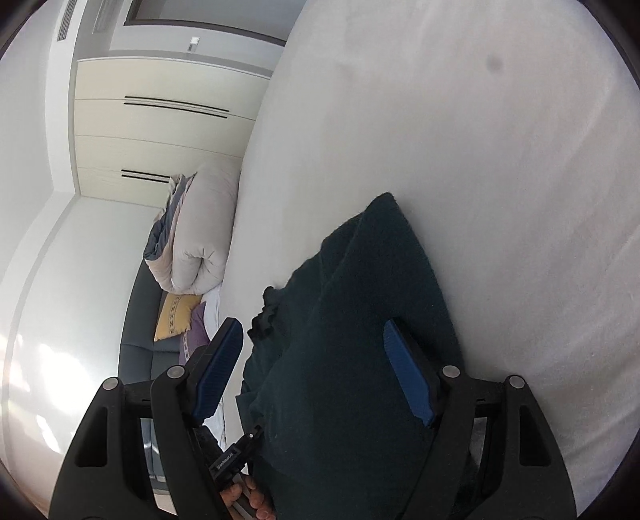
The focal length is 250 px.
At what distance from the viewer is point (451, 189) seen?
0.104 meters

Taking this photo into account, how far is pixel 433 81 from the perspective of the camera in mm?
113

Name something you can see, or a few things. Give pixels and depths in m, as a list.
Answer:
- yellow cushion (174, 316): 1.352 m
- rolled duvet (200, 232): 1.026 m
- sweater (360, 300): 0.140 m

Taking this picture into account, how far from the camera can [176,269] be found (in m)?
1.128

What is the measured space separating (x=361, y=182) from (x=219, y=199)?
3.578ft

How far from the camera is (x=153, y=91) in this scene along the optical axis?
147.7cm

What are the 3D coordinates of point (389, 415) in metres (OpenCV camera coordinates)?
(0.041, 0.081, 0.109)

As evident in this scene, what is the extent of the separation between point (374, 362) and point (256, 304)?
351 mm

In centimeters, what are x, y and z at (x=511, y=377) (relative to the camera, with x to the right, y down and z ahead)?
(7.3, 4.2, 6.1)

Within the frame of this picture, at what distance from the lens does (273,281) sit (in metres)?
0.372

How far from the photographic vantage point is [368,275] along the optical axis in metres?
0.138

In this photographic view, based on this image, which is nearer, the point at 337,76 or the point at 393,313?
the point at 393,313

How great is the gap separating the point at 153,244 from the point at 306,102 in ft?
3.545

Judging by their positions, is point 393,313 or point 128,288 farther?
point 128,288

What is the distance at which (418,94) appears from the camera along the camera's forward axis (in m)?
0.127

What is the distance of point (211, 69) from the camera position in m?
1.487

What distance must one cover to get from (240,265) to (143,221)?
2.422 m
